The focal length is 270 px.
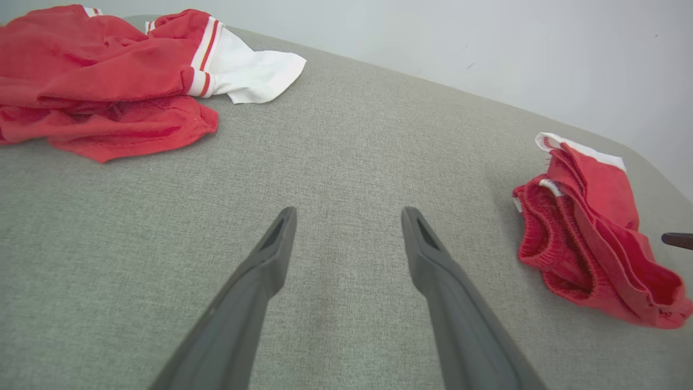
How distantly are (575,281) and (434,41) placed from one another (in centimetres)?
51.5

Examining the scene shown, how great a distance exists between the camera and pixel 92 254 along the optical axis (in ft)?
0.483

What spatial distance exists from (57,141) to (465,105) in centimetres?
43.2

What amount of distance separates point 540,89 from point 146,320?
81.1cm

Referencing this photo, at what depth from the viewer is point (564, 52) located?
556mm

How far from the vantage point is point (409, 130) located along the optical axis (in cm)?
28.1

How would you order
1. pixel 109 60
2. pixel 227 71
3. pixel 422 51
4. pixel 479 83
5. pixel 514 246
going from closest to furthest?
1. pixel 109 60
2. pixel 514 246
3. pixel 227 71
4. pixel 422 51
5. pixel 479 83

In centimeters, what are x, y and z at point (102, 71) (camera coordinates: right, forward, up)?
(-16.9, 17.8, 8.2)

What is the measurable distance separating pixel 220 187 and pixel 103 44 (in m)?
0.174

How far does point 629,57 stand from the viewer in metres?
0.559

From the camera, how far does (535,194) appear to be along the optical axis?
0.213m

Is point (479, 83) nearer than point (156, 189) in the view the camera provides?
No

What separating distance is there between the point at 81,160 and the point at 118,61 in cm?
7.6

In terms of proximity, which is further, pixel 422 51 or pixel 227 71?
pixel 422 51

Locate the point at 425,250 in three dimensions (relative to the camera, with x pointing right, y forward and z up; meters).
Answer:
(0.024, 0.079, -0.019)

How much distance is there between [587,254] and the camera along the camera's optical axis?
0.573 ft

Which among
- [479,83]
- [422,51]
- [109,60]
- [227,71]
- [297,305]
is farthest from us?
[479,83]

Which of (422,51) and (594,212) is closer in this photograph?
(594,212)

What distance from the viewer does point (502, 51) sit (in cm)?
55.7

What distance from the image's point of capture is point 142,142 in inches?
7.36

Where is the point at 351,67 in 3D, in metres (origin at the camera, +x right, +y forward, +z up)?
(0.010, 0.361, 0.164)

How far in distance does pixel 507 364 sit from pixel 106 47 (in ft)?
1.050

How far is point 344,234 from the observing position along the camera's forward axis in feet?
0.617
